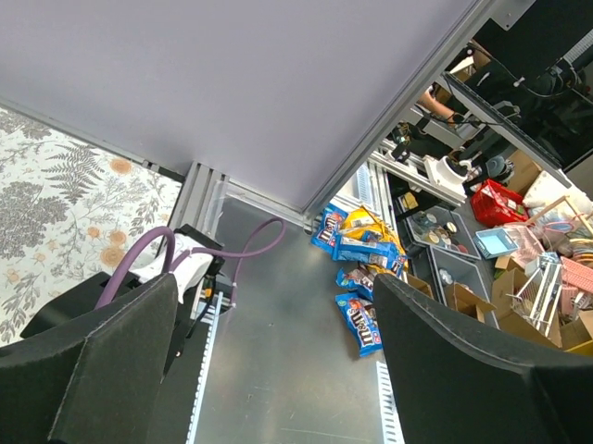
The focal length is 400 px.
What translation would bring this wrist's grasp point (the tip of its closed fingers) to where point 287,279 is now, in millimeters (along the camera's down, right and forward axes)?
(97, -11, 661)

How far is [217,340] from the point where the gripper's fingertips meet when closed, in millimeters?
542

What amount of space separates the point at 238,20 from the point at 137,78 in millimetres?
231

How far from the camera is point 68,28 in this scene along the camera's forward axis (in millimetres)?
686

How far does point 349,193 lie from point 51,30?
29.83 inches

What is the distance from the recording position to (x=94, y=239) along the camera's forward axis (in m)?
0.650

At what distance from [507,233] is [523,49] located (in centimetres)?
281.2

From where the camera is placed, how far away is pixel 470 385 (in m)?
0.075

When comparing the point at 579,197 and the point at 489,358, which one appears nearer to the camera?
the point at 489,358

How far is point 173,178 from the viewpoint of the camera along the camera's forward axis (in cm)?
86.2

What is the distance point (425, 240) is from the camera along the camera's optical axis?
259.1 centimetres

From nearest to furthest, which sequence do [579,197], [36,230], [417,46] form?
[36,230] < [417,46] < [579,197]

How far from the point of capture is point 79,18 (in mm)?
675

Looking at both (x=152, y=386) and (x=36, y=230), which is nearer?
(x=152, y=386)

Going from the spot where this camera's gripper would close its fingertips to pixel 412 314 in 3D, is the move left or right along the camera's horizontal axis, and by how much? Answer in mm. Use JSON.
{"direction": "right", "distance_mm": 38}

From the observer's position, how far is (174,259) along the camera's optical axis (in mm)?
446

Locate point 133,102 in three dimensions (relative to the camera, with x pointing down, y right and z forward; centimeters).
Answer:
(-24.1, -32.7, 78.8)

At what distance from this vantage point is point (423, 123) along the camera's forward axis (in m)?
0.922

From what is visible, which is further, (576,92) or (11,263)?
(576,92)

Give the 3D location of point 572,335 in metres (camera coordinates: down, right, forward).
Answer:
(0.739, 1.791, 2.621)

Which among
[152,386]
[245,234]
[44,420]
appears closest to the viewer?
[44,420]

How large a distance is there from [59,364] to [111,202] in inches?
28.10

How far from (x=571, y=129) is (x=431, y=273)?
3160mm

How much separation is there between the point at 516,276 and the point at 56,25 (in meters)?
3.068

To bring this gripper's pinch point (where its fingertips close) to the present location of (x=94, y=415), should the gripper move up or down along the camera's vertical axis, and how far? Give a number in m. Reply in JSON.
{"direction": "down", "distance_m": 0.020}

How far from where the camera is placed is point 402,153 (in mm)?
1351

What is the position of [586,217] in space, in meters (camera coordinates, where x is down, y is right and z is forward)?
(-0.033, 2.335, 3.257)
